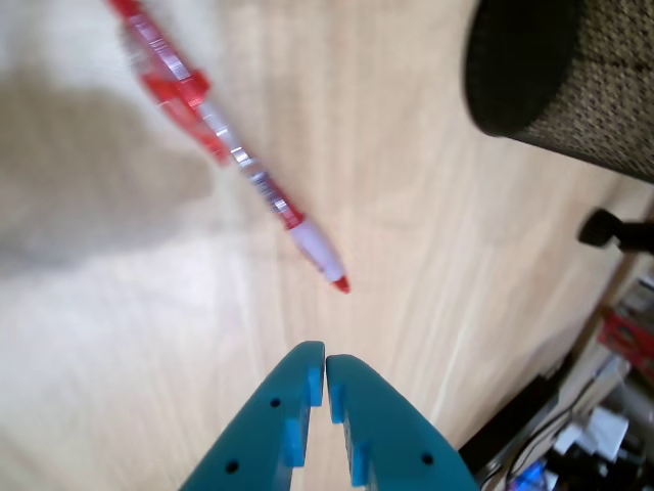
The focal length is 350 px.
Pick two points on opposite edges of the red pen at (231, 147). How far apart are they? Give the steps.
Actual size ≈ 17.8 cm
Edges: (124, 24), (346, 279)
Size in the image = sqrt((346 - 124)^2 + (279 - 24)^2) = 338 px
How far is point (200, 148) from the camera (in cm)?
15.8
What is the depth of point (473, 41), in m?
0.210
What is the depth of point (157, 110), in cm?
14.2
